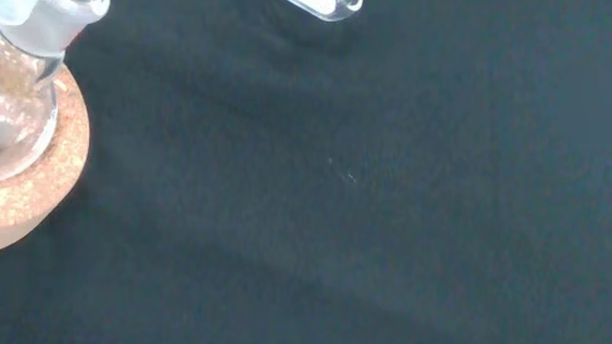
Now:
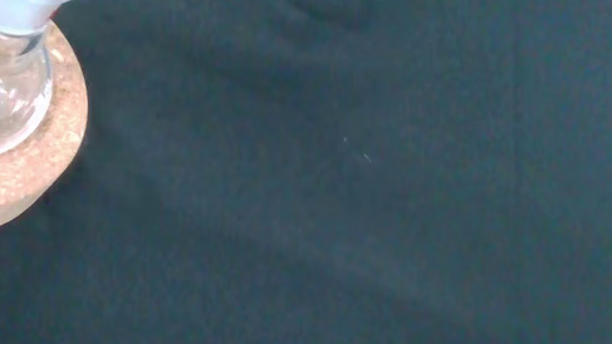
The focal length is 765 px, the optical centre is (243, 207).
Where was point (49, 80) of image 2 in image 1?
[54, 108]
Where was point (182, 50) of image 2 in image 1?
[175, 78]
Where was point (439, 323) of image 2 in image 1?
[424, 334]
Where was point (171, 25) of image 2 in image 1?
[164, 55]
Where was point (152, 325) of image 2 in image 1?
[151, 339]
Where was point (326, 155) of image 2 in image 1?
[313, 175]
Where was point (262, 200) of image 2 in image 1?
[253, 218]
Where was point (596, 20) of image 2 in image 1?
[567, 44]
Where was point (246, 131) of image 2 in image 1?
[237, 153]
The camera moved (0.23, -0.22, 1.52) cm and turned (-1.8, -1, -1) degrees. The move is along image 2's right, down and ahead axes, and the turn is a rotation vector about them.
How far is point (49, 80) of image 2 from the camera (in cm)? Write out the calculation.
Same point in image 1: (54, 108)
Lens distortion: small
With the camera's turn undone = (54, 108) rotated by (1.8, 1, 1) degrees = (69, 81)
Shift in x = 69 - 49 = 20 px
Pixels from centre = 69 - 243 = -174 px
Depth = (focal length * move right - pixels from centre * move ahead) / shift = (765 * 0.23 - (-174) * 1.52) / 20 = (175.95 - (-264.48)) / 20 = 440.43 / 20 = 22.0 cm
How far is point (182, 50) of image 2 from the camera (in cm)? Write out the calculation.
Same point in image 1: (175, 78)
Lens distortion: small
With the camera's turn undone = (175, 78) rotated by (1.8, 1, 1) degrees = (191, 52)
Shift in x = 191 - 182 = 9 px, too small to triangulate
Depth by eye ~ 30.7 cm
